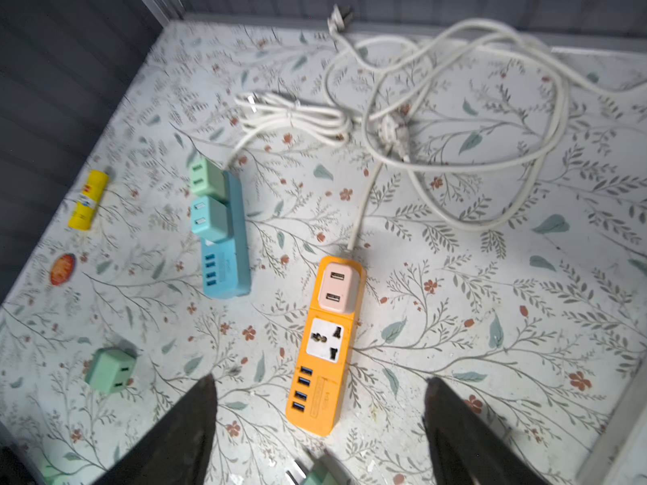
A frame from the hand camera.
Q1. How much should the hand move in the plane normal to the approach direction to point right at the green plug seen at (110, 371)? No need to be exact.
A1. Left: 262 mm / down: 208 mm.

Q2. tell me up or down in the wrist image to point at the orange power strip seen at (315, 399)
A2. Down.

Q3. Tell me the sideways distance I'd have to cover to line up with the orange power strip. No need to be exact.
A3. Left: 4 mm.

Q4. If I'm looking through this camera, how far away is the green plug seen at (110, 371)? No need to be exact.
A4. 341 mm.

